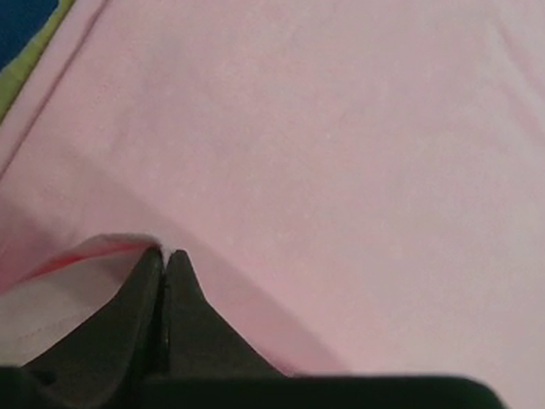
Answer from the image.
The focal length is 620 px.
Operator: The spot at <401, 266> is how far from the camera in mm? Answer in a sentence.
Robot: The spot at <401, 266> has a depth from the camera of 331 mm.
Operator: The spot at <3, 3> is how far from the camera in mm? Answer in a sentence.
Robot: The spot at <3, 3> has a depth from the camera of 111 mm.
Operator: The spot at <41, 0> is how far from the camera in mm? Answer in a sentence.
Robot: The spot at <41, 0> has a depth from the camera of 115 mm.
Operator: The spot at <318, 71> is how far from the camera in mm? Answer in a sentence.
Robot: The spot at <318, 71> has a depth from the camera of 276 mm.
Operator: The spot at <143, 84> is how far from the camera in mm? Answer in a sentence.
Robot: The spot at <143, 84> has a depth from the camera of 225 mm.
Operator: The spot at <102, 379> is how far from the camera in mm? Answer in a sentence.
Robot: The spot at <102, 379> has a depth from the camera of 73 mm.
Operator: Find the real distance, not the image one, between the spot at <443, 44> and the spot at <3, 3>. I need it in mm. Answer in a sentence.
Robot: The vector from the spot at <443, 44> to the spot at <3, 3> has a length of 259 mm.
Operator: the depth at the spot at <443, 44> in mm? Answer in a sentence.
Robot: Along the camera's viewing axis, the spot at <443, 44> is 325 mm out.
